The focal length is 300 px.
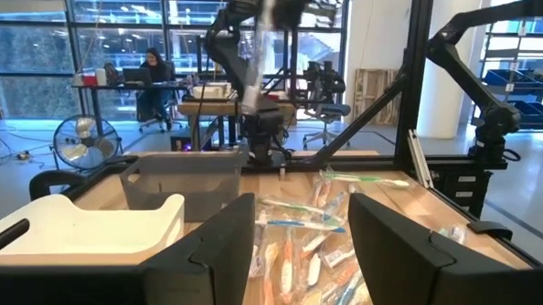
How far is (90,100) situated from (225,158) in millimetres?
4057

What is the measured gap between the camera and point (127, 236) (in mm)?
428

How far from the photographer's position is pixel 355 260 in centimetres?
38.4

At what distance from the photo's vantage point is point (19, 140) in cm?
378.0

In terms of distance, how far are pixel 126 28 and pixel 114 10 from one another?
0.27 meters

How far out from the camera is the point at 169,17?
397.4 centimetres

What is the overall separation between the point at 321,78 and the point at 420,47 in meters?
1.64

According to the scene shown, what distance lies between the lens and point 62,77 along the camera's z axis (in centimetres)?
413.7

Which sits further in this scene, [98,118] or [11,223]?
[98,118]

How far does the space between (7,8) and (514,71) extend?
6.87m

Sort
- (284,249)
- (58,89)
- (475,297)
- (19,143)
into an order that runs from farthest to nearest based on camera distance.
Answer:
(58,89) > (19,143) > (284,249) > (475,297)

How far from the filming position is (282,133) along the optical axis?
2.405 ft

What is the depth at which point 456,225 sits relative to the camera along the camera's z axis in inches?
19.04

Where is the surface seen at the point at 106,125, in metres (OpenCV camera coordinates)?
(-1.830, -0.299, 3.320)

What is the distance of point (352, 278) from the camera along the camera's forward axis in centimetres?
35.1

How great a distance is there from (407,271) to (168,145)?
364.5 centimetres

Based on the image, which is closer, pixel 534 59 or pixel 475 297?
pixel 475 297

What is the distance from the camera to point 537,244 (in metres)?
1.84

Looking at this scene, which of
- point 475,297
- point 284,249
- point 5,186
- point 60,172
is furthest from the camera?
point 5,186

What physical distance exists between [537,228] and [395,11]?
3356 mm

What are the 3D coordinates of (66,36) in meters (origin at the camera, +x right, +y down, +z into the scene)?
(-2.786, -1.571, 4.069)

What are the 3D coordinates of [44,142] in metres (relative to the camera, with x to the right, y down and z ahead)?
(-2.775, -0.117, 3.661)

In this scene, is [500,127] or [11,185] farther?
[11,185]
